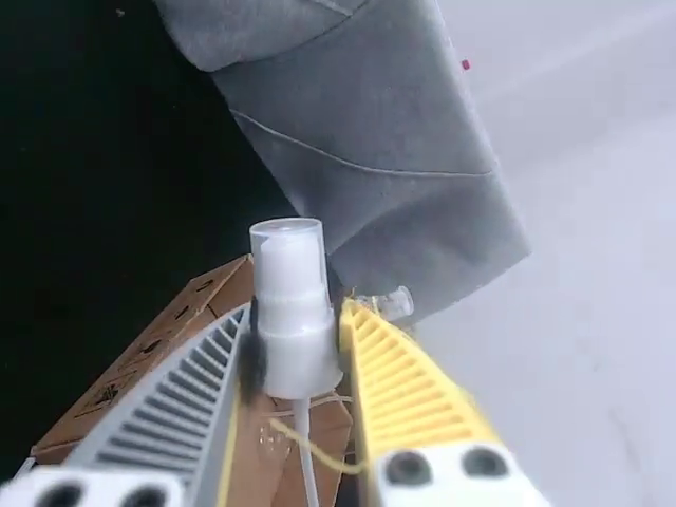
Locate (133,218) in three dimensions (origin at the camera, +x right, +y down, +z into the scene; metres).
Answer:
(-0.130, -0.019, 0.324)

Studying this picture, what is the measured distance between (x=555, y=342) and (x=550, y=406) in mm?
140

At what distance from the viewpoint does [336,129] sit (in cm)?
43.1

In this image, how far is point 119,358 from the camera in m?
0.266

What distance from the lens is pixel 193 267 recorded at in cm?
35.7

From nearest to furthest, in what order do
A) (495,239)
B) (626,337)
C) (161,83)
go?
1. (161,83)
2. (495,239)
3. (626,337)

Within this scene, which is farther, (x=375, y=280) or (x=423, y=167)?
(x=375, y=280)

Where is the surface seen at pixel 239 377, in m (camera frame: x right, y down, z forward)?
(-0.020, 0.029, 0.108)

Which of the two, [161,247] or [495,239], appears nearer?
[161,247]

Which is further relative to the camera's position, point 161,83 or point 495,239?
point 495,239

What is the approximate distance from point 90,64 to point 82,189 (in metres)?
0.110

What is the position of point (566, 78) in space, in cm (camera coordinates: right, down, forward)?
(76.0, -53.1, 152.5)

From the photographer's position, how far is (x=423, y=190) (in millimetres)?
468

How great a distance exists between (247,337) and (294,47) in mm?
311

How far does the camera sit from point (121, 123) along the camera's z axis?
0.352m

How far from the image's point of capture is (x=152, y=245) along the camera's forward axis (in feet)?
1.080

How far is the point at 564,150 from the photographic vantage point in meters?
1.378

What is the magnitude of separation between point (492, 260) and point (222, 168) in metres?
0.332

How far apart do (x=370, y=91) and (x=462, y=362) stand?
79.5 centimetres

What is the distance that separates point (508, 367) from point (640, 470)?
28.2cm

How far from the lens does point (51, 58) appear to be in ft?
1.040

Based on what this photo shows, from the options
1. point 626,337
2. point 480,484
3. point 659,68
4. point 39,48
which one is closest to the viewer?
point 480,484

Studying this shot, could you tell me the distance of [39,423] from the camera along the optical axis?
0.221 meters
